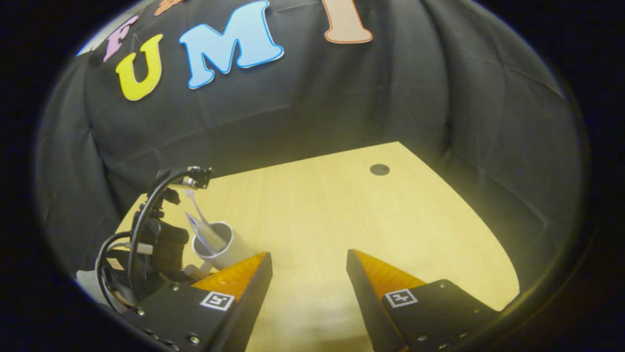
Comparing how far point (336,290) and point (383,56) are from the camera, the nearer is point (336,290).
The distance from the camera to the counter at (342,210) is 0.382 m.
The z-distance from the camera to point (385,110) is 0.550 m.
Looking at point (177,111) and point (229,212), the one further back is point (177,111).
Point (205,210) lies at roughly 0.444 m from the camera.
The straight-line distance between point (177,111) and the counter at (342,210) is 0.682 m.
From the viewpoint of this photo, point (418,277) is 0.212 m away.
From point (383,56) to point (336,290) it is 0.685 m.
